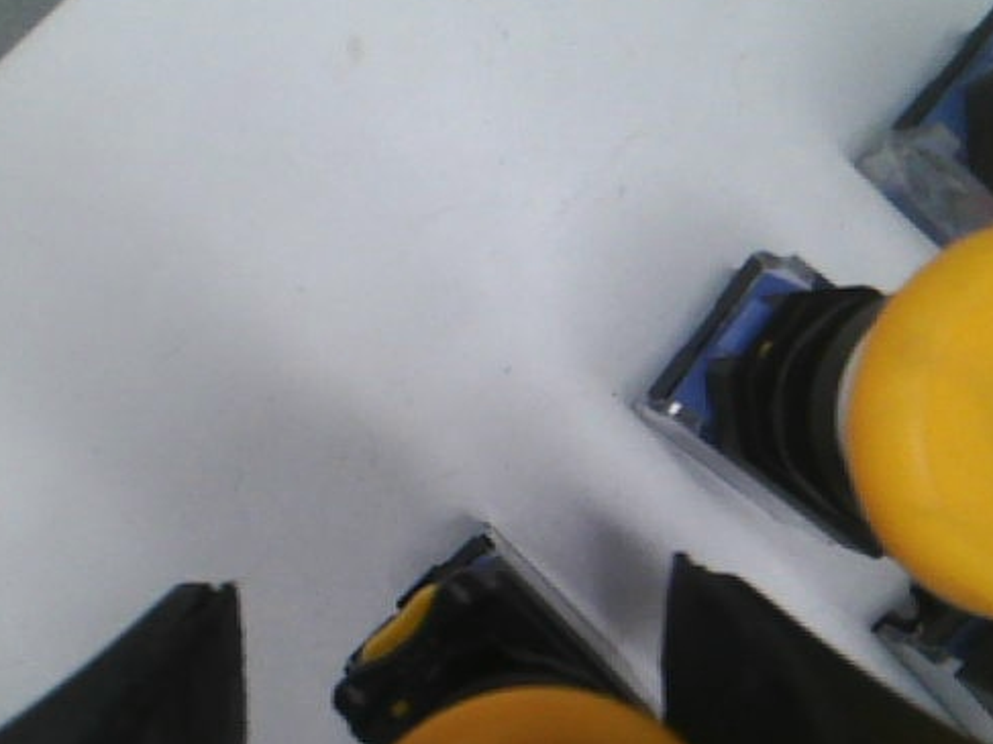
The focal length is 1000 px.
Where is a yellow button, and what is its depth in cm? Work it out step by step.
Location: (973, 398)
Edge pixels: (971, 237), (971, 610)
Span in pixels = 610 - 237 = 373 px
Actual span ≈ 3.5 cm
Depth = focal length × actual span / span in pixels = 1000 × 3.5 / 373 = 9.4 cm
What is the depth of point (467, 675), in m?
0.127
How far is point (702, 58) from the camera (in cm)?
16.3
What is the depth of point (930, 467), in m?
0.092
